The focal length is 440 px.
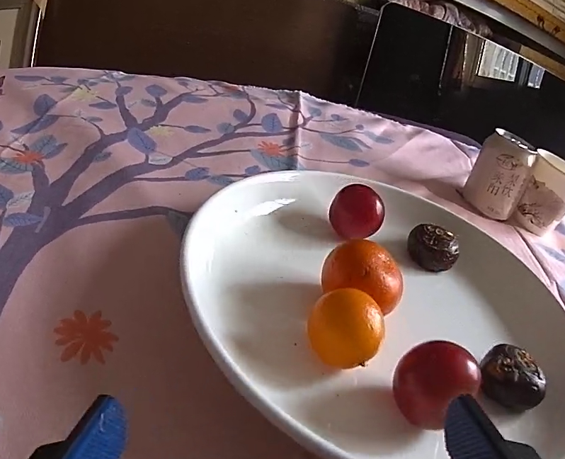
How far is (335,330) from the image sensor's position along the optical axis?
0.188m

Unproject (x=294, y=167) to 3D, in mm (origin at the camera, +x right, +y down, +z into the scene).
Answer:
(11, -58, 403)

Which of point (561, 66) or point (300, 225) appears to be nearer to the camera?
point (300, 225)

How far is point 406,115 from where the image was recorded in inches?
45.91

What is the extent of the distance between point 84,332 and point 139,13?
3.363ft

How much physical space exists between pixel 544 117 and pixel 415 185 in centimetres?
112.5

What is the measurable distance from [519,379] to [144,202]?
0.258 m

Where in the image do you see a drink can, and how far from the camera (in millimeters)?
[499,176], 419 millimeters

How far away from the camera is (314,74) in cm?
113.4

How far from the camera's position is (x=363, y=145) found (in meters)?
0.501

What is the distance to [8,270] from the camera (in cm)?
20.9

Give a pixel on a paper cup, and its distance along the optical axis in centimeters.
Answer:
[552, 201], 41.4 centimeters

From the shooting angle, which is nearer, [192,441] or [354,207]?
[192,441]

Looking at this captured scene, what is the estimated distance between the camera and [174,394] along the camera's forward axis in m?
0.177

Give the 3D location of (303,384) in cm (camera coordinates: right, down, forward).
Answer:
(1.0, 7.1, 19.0)

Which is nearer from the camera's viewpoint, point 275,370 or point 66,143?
point 275,370

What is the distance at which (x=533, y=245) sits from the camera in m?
0.413

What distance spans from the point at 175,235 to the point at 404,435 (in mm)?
178

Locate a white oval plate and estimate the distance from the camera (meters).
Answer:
[262, 215], 0.284 meters

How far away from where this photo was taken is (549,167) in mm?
407
